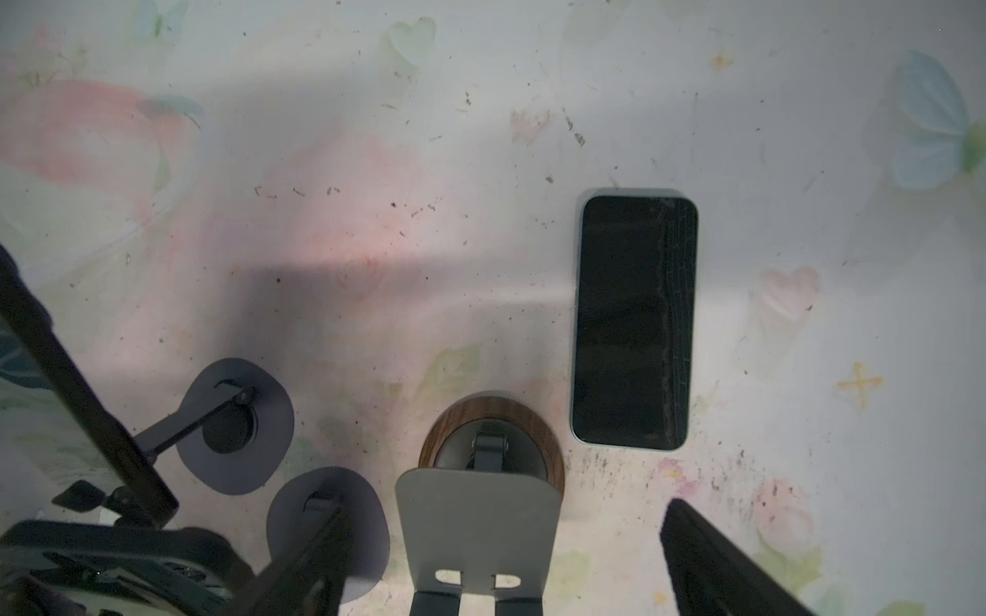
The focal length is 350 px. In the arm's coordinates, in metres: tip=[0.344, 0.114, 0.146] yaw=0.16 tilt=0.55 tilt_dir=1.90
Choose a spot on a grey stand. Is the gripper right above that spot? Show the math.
Grey stand: pixel (480, 516)
Spot straight below the gripper: (518, 423)
Gap right in the picture ≈ -0.013 m
Gap up in the picture ≈ -0.024 m
Picture right, in the arm's axes = (cos(yaw), sin(yaw)) = (cos(0.16), sin(0.16)) = (0.987, 0.159)
Picture up, in the arm's axes = (-sin(yaw), cos(yaw)) = (-0.159, 0.987)
Move = gap right × picture right + gap up × picture up = -0.013 × (0.987, 0.159) + (-0.024) × (-0.159, 0.987) = (-0.009, -0.026) m
Target = tip + move = (0.344, 0.114) + (-0.009, -0.026) = (0.335, 0.088) m
Distance to move = √((-0.009)² + (-0.026)²) = 0.028 m
Lined up (within 0.02 m)? 0.028 ≥ 0.02, so no
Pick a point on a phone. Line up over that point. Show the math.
Phone: pixel (634, 313)
Spot straight below the gripper: (518, 423)
Gap right in the picture ≈ 0.074 m
Gap up in the picture ≈ 0.064 m
Picture right, in the arm's axes = (cos(yaw), sin(yaw)) = (cos(0.16), sin(0.16)) = (0.987, 0.159)
Picture up, in the arm's axes = (-sin(yaw), cos(yaw)) = (-0.159, 0.987)
Move = gap right × picture right + gap up × picture up = 0.074 × (0.987, 0.159) + 0.064 × (-0.159, 0.987) = (0.063, 0.075) m
Target = tip + move = (0.344, 0.114) + (0.063, 0.075) = (0.407, 0.189) m
Distance to move = √(0.063² + 0.075²) = 0.098 m
Already lined up (within 0.02 m)? 0.098 ≥ 0.02, so no
